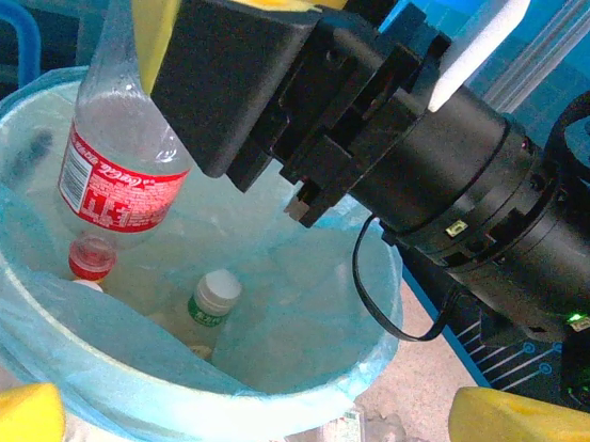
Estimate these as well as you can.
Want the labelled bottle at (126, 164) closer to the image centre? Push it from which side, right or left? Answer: left
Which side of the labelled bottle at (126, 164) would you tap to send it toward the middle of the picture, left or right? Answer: left
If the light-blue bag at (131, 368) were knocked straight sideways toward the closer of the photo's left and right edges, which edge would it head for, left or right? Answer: left
